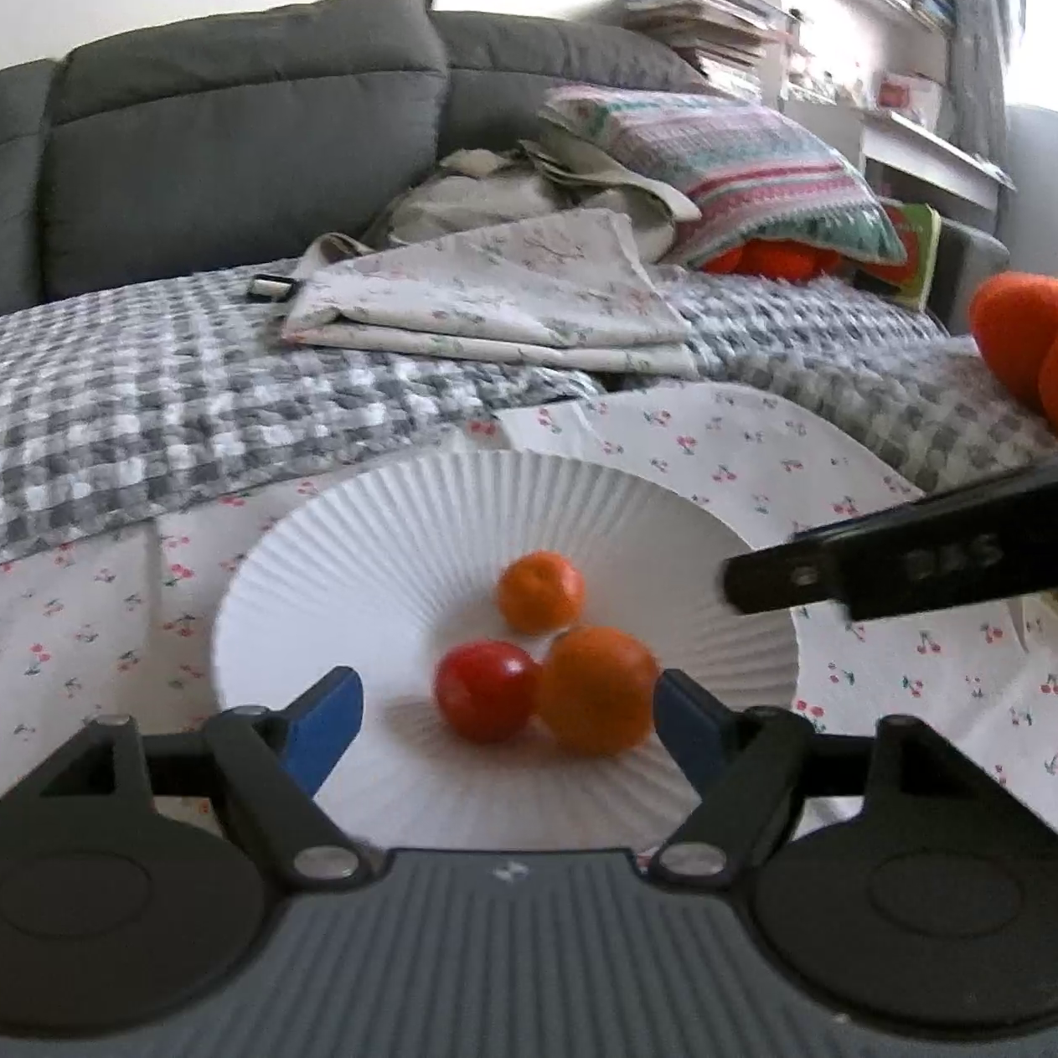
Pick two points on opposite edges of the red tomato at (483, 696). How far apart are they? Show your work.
Physical span ≈ 3.6 cm
Endpoints: (479, 743), (489, 640)
Span in pixels = sqrt((489 - 479)^2 + (743 - 640)^2) = 103 px
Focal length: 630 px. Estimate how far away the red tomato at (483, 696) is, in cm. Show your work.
Depth = focal length * physical span / span in pixels = 630 * 3.6 / 103 = 22.0 cm
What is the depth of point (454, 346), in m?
0.41
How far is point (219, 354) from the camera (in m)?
0.39
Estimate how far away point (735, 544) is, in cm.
25.7
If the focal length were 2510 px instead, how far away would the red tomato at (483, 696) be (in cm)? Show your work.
Depth = focal length * physical span / span in pixels = 2510 * 3.6 / 103 = 87.7 cm
